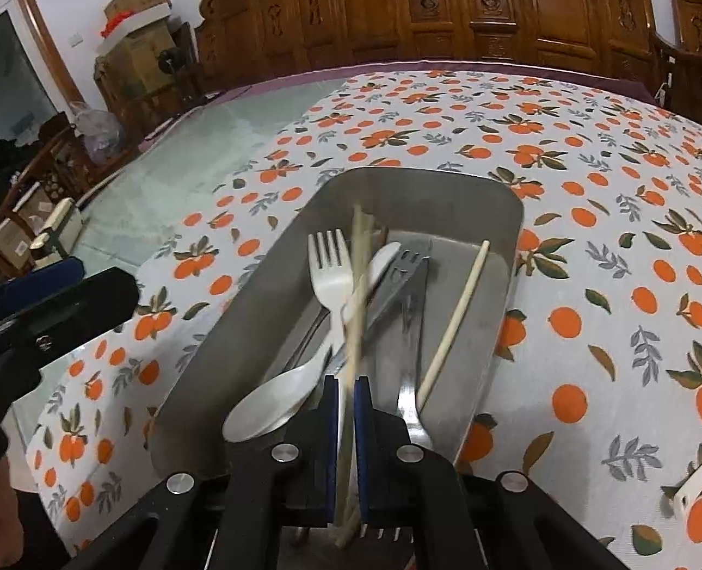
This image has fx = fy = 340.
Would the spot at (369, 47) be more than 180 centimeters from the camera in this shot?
no

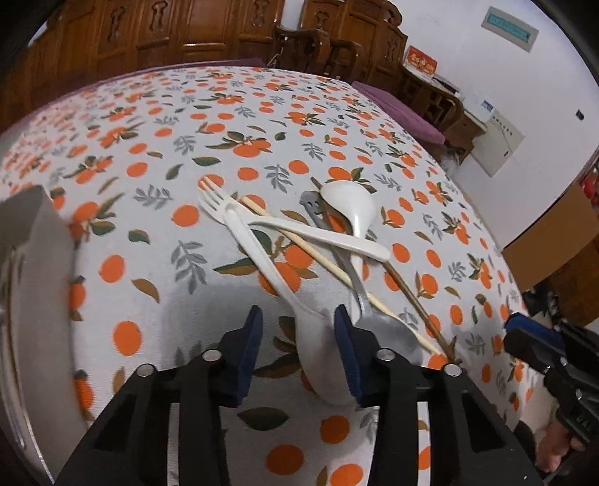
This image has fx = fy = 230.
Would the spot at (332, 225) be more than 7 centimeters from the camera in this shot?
yes

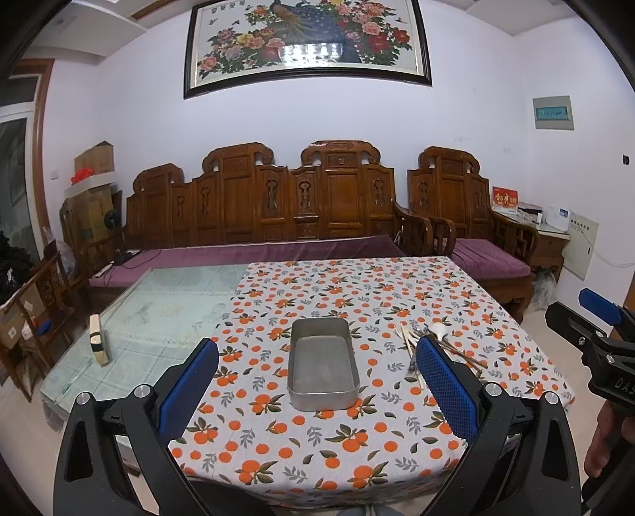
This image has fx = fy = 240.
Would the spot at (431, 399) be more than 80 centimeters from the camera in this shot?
no

